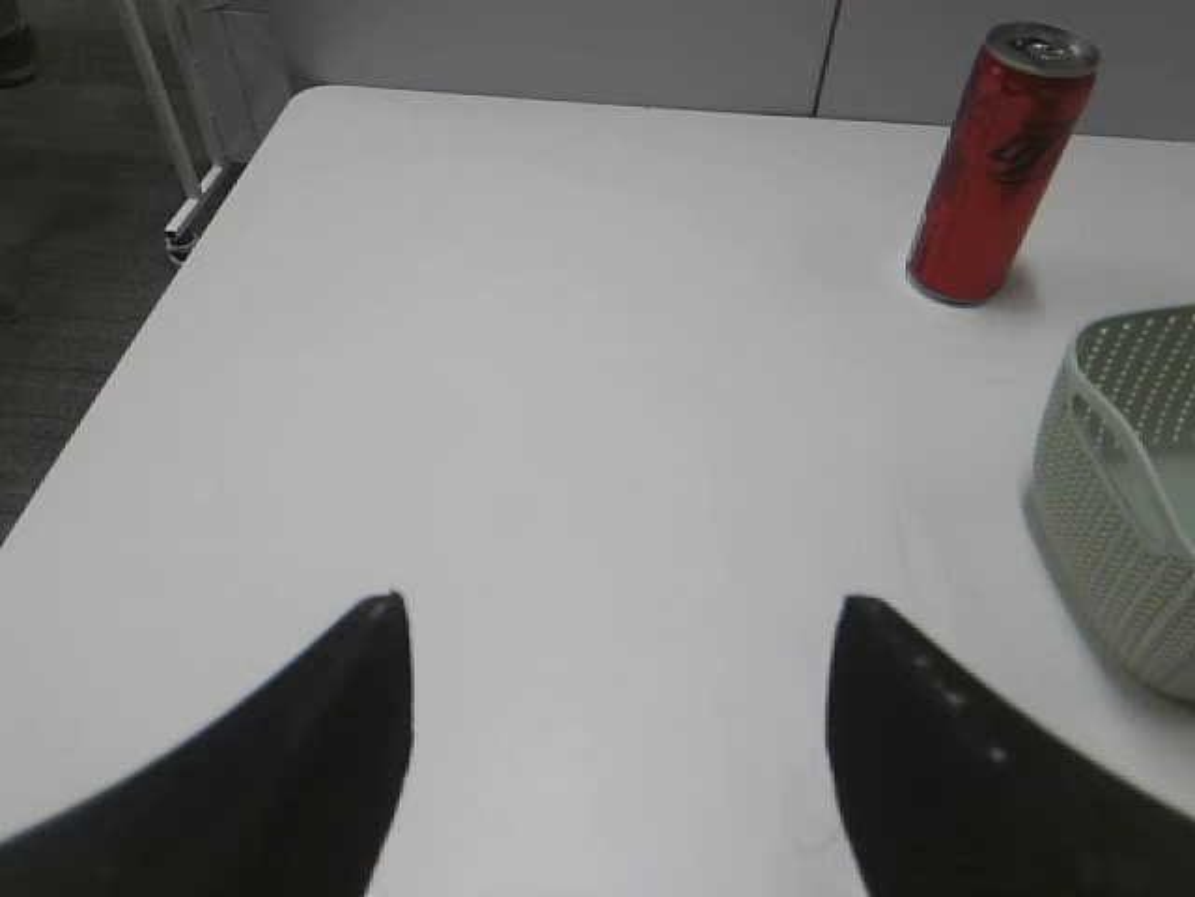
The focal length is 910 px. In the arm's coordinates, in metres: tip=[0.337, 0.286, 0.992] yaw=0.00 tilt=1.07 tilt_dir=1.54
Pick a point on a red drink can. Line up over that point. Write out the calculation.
Red drink can: at (1031, 83)
Where the gripper would land: below the picture
Offset right in the picture: about 0.202 m
Offset up in the picture: about 0.355 m
Picture right, in the arm's axes = (cos(yaw), sin(yaw)) = (cos(0.00), sin(0.00)) = (1.000, 0.000)
Picture up, in the arm's axes = (-sin(yaw), cos(yaw)) = (0.000, 1.000)
Move = offset right * picture right + offset up * picture up = 0.202 * (1.000, 0.000) + 0.355 * (0.000, 1.000) = (0.202, 0.355) m
Target = tip + move = (0.337, 0.286) + (0.202, 0.355) = (0.539, 0.641) m
Distance to move = sqrt(0.202^2 + 0.355^2) = 0.408 m
Already lined up (within 0.02 m)? 0.408 >= 0.02, so no
